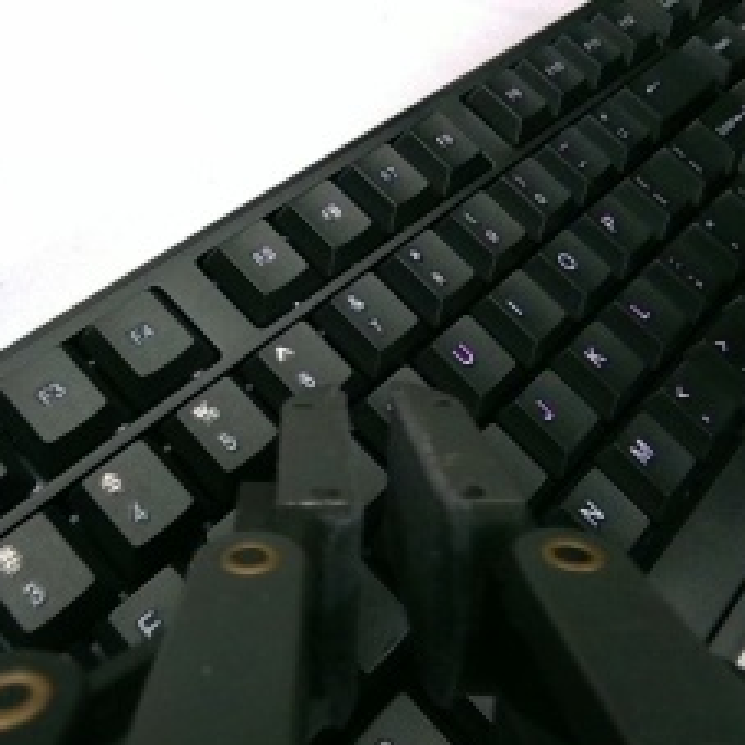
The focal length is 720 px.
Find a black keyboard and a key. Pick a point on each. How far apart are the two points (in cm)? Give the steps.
Black keyboard: at (628, 244), depth ≈ 16.2 cm
Key: at (146, 352), depth ≈ 12.4 cm
Difference across the image ≈ 10.5 cm
Depth difference = 16.2 - 12.4 = 3.8 cm
Distance = √(difference across the image² + depth difference²) = √(10.5² + 3.8²) = 11.2 cm
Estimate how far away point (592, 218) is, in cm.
16.4
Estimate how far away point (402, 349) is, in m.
0.139
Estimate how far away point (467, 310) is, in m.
0.149
